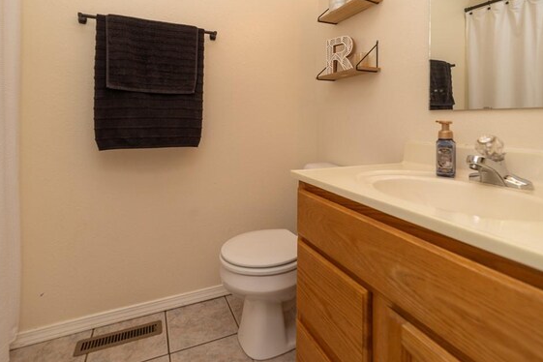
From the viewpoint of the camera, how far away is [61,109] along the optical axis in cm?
131

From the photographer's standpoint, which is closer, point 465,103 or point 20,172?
point 465,103

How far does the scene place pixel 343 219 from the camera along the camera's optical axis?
722mm

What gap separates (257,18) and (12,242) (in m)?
1.54

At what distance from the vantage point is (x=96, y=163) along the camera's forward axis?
139 cm

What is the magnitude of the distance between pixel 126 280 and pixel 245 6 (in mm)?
1536

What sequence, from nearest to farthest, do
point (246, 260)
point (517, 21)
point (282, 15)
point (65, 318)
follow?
point (517, 21) → point (246, 260) → point (65, 318) → point (282, 15)

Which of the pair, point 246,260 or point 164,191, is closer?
point 246,260

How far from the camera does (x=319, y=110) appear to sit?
5.68ft

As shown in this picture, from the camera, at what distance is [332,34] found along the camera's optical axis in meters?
1.54

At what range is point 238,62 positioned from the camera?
1595mm

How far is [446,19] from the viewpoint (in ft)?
3.23

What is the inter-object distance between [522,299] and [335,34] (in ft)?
4.79

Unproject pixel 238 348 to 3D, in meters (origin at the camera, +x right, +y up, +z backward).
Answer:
(-0.14, -0.73, -1.32)

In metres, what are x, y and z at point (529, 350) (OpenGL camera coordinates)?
(0.31, -0.20, -0.36)

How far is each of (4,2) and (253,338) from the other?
1618 millimetres

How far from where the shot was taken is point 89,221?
1415 mm

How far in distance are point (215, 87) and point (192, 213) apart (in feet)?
2.22

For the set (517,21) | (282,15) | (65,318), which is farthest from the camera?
(282,15)

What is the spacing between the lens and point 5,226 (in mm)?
1166

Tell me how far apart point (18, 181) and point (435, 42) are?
1.70 metres

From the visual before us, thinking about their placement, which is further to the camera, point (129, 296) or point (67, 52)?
point (129, 296)

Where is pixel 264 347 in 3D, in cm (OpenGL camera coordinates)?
(-3, -70, -127)
